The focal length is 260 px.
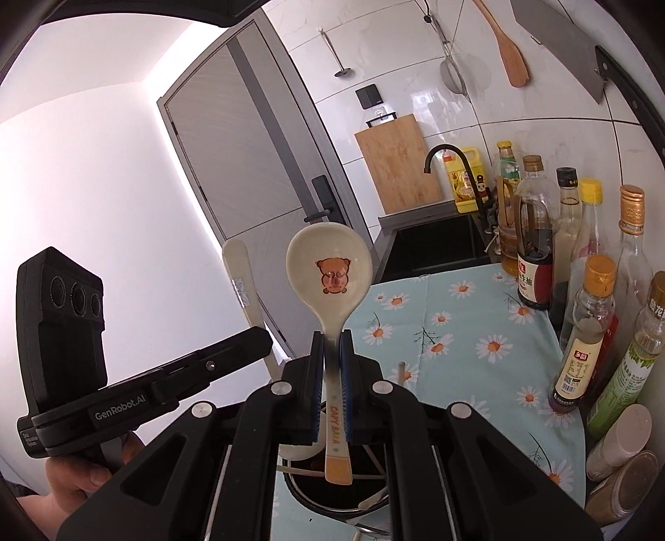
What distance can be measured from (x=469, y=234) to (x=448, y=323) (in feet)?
1.973

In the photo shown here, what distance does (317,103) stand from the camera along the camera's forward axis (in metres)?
0.903

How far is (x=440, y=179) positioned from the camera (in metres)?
0.895

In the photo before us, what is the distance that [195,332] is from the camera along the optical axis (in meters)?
1.333

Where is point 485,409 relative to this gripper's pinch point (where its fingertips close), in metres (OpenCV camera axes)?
(0.205, 0.141, 0.129)

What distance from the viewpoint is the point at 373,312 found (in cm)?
57.4

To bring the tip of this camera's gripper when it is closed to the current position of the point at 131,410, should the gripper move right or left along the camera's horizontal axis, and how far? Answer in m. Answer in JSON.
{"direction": "left", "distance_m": 0.082}

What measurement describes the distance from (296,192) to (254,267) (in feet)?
1.905

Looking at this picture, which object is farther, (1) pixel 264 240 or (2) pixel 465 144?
(1) pixel 264 240

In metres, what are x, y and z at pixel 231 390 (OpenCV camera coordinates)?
(-0.645, 0.746, 1.456)

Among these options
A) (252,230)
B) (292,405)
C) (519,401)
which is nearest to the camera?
(292,405)

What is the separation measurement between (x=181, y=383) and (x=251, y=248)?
57.07 inches

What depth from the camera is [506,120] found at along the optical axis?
43.4cm

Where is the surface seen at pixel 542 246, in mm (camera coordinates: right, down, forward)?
(340, -47, 302)

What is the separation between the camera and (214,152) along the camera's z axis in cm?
120.4

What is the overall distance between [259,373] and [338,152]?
1.510 m

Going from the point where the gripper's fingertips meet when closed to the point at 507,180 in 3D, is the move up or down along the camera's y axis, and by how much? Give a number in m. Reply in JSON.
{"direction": "up", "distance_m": 0.220}

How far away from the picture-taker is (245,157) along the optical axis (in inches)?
46.15

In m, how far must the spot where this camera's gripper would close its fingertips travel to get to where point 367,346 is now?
0.376

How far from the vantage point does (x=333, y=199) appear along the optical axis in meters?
1.130

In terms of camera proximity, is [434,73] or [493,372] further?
[434,73]

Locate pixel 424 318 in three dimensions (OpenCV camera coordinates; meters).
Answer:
(0.188, 0.085, 0.482)

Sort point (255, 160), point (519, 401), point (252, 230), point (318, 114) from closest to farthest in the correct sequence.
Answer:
1. point (519, 401)
2. point (318, 114)
3. point (255, 160)
4. point (252, 230)

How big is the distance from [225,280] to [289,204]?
70.8cm

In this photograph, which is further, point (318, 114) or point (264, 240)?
point (264, 240)

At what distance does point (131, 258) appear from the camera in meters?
1.049

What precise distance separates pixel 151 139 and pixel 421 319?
174.2 centimetres
